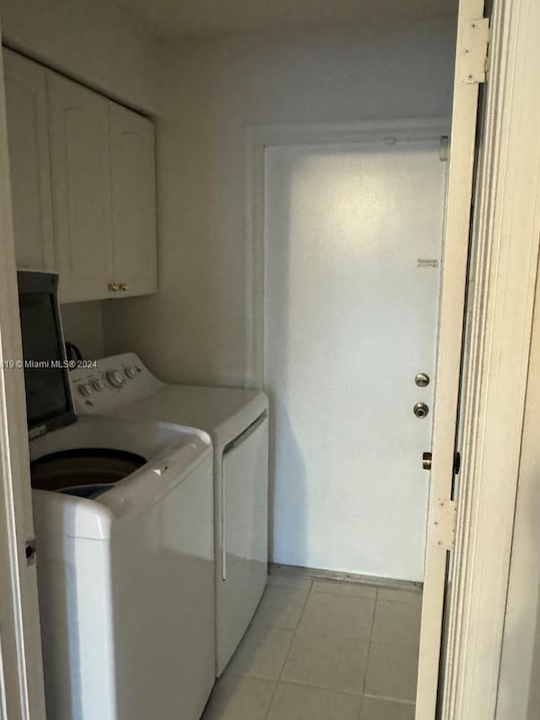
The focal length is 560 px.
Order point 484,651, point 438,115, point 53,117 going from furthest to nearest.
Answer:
point 438,115 → point 53,117 → point 484,651

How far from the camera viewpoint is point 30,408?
1.68 meters

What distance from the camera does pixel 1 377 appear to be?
1.13m

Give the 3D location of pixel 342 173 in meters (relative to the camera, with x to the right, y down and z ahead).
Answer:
(0.32, -0.82, 2.48)

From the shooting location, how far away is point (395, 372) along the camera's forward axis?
253 centimetres

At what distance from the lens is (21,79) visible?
172 centimetres

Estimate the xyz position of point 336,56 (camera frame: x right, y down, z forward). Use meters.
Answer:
(0.28, -1.28, 2.37)

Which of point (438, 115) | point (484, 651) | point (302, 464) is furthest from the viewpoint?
point (302, 464)

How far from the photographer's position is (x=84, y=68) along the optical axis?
197 cm

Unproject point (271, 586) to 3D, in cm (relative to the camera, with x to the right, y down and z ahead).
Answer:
(1, 109, 269)

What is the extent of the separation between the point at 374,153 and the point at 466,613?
6.54ft

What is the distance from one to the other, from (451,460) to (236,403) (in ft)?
4.39

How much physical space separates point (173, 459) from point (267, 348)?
1.16 metres

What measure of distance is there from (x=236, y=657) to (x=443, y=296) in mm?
1849

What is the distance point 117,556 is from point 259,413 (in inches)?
45.0

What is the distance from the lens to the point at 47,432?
174 centimetres

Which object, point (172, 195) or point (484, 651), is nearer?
point (484, 651)

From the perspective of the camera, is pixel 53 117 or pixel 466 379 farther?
pixel 53 117

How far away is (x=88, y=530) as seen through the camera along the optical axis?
4.24 ft

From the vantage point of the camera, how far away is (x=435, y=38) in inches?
89.3

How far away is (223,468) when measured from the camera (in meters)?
1.96

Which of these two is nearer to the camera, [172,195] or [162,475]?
[162,475]

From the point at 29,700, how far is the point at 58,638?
0.15m
